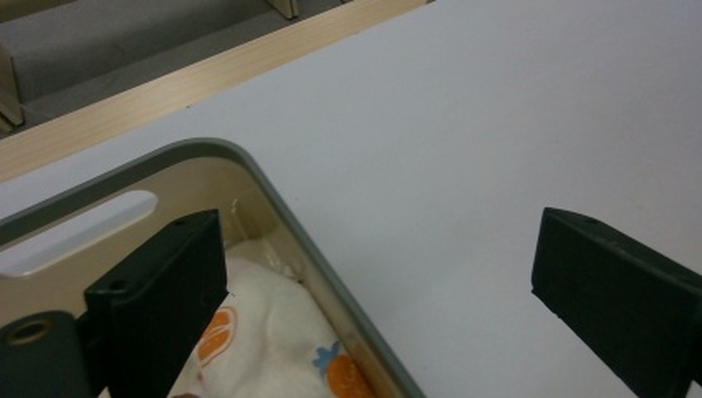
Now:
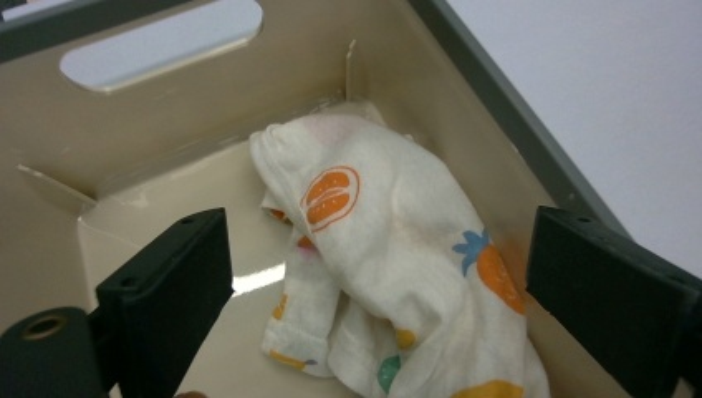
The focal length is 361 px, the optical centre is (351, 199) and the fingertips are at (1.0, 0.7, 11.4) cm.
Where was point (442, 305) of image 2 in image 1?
out of view
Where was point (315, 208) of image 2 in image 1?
[203, 346]
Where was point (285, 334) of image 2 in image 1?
out of view
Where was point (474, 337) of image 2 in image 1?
out of view
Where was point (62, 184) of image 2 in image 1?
out of view
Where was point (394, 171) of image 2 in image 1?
[268, 304]
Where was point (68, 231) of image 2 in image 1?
out of view
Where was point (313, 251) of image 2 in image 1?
[203, 384]
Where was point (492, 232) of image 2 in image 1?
[346, 342]
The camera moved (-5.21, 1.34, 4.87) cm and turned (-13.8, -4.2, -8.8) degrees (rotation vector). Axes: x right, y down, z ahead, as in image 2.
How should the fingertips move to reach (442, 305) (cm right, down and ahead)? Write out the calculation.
Match in image 1: out of view, so can't triangulate
Depth ≈ 12.8 cm
Right of the camera = (x - centre x) * depth / focal length = (442 - 351) * 12.8 / 361 = 3.2 cm
Down from the camera = (y - centre y) * depth / focal length = (305 - 199) * 12.8 / 361 = 3.8 cm
From the fingertips = (right, down, depth) - fingertips = (3.2, 3.8, 12.8) - (1.0, 0.7, 11.4) = (2.2, 3.1, 1.4) cm
Is that point where the fingertips would close? no
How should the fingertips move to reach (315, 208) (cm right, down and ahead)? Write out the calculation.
Match in image 1: (203, 346)
Lens distortion: small
Without the rotation = (203, 346) rotated by (13.8, 4.2, 8.8) degrees = (228, 230)
Disparity in x = 228 - 315 = -87 px
Pixels from centre = 228 - 351 = -123 px
Depth = (focal length * move right - pixels from centre * move ahead) / disparity = (361 * (-5.21) - (-123) * 4.87) / (-87) = (-1880.81 - (-599.01)) / (-87) = -1281.8 / (-87) = 14.7 cm
Right of the camera = (x - centre x) * depth / focal length = (315 - 351) * 14.7 / 361 = -1.5 cm
Down from the camera = (y - centre y) * depth / focal length = (208 - 199) * 14.7 / 361 = 0.4 cm
From the fingertips = (right, down, depth) - fingertips = (-1.5, 0.4, 14.7) - (1.0, 0.7, 11.4) = (-2.5, -0.3, 3.3) cm
Is that point where the fingertips would close? no
